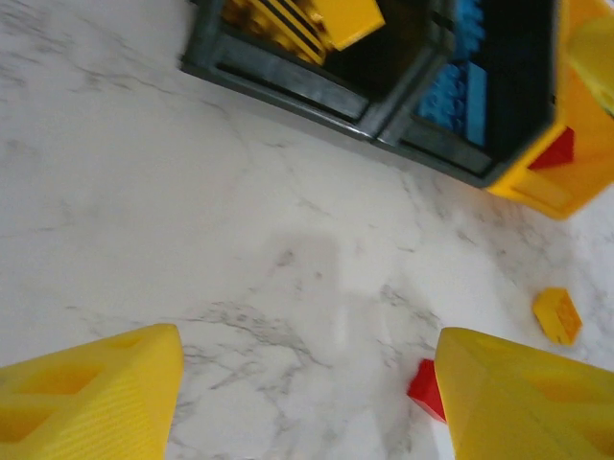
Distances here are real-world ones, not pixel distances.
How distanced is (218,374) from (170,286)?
0.056m

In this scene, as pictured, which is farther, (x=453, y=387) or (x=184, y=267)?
(x=184, y=267)

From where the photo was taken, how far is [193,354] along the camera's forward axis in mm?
202

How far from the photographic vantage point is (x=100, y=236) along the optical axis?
0.183m

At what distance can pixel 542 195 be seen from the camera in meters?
0.322

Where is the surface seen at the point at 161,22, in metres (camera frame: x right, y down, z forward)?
(-0.079, -0.114, 0.205)

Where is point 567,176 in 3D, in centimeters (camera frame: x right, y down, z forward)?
(24.8, -4.9, 35.2)

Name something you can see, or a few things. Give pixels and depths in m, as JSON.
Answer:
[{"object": "yellow-orange bin", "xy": [576, 163], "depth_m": 0.349}, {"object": "red lego", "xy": [425, 391], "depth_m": 0.267}]

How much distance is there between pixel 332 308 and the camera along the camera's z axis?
24.9cm

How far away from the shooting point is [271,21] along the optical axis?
0.665 feet

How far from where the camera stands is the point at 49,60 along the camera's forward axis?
177 mm

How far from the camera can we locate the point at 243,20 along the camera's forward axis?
205 millimetres

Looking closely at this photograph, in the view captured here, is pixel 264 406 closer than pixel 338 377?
Yes

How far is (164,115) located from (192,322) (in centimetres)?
11.3

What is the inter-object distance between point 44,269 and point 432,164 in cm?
23.8

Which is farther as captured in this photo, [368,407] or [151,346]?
[368,407]

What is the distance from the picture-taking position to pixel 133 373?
7.2 cm

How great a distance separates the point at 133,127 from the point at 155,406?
0.156m
